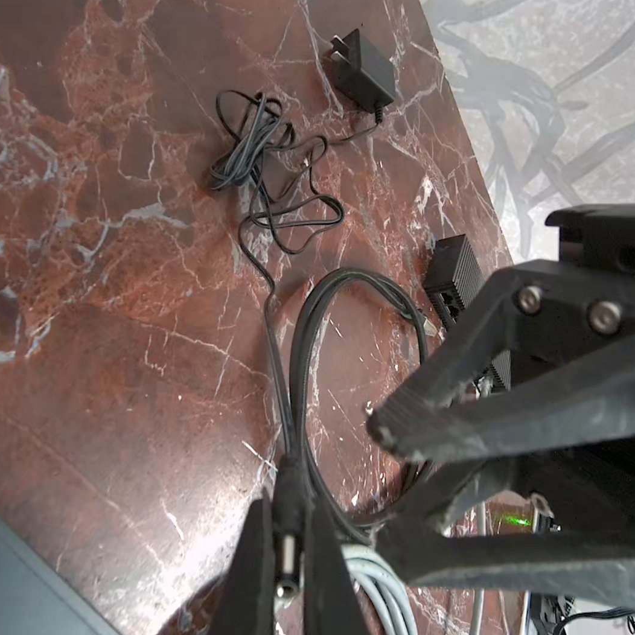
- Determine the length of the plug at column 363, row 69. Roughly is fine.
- 6 centimetres.
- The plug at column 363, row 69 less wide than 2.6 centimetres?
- Nope.
